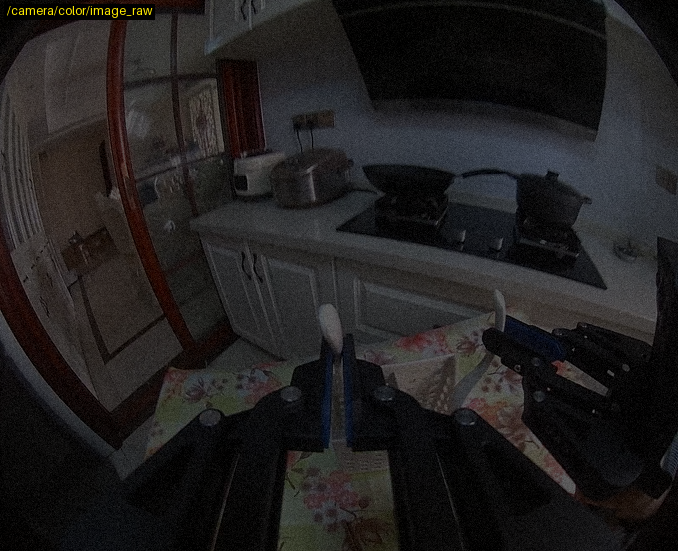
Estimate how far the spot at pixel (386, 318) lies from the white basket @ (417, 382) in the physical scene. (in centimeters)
The Euclidean distance from the white basket @ (417, 382) to the spot at pixel (386, 318) measures 47 cm.
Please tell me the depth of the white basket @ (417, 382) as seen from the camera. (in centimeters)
In this image, the depth of the white basket @ (417, 382) is roughly 29 cm.
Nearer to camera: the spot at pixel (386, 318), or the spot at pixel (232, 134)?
Between the spot at pixel (386, 318) and the spot at pixel (232, 134), the one closer to the camera is the spot at pixel (386, 318).
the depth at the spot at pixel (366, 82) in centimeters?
Seen from the camera, the spot at pixel (366, 82) lies at a depth of 78 cm.
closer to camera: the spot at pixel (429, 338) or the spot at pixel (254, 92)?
Measured from the camera, the closer of the spot at pixel (429, 338) and the spot at pixel (254, 92) is the spot at pixel (429, 338).
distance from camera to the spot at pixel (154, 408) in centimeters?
The scene depth at the spot at pixel (154, 408) is 110 cm.
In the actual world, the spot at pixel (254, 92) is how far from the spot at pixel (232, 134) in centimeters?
The actual distance between the spot at pixel (254, 92) and the spot at pixel (232, 134) is close to 28 cm.
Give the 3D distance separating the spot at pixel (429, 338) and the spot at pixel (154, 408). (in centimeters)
The direct distance between the spot at pixel (429, 338) and the spot at pixel (154, 408) works out to 153 cm.
